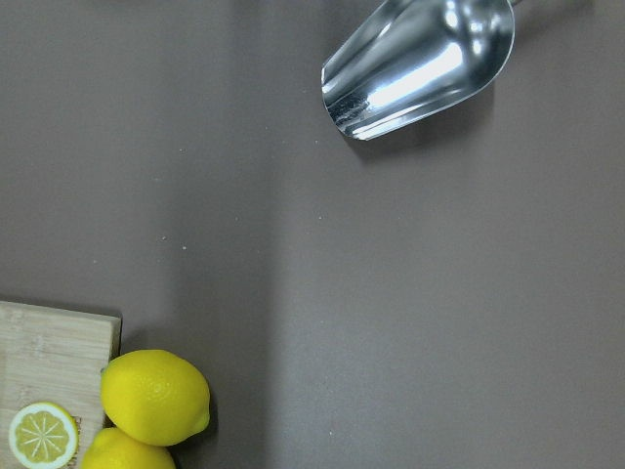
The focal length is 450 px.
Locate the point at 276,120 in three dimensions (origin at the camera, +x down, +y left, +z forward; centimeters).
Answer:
(-9.5, 3.1, 38.0)

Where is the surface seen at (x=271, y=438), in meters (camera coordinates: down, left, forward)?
(0.175, 0.036, 0.386)

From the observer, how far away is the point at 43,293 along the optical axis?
396 millimetres

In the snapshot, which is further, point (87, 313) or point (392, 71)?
point (87, 313)

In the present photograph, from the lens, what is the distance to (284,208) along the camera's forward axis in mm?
381

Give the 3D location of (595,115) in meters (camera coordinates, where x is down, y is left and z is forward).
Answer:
(-0.094, -0.226, 0.362)

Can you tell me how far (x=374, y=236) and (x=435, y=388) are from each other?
5.35 inches

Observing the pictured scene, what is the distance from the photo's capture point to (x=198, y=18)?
38.2cm

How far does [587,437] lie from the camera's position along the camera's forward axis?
369 millimetres

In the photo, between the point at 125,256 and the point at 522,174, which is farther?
the point at 125,256

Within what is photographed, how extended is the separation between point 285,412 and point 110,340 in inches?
6.26

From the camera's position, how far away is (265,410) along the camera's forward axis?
38.6cm

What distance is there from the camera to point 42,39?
392 mm

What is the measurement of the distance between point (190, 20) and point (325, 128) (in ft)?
0.484

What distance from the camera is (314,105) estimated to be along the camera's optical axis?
1.237 feet

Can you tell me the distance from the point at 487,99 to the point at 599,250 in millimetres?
152

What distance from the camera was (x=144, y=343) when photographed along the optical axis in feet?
1.284

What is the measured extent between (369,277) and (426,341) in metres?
0.071

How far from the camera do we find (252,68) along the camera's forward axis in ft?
1.247

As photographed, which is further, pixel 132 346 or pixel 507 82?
pixel 132 346

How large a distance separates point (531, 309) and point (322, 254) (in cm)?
17.7
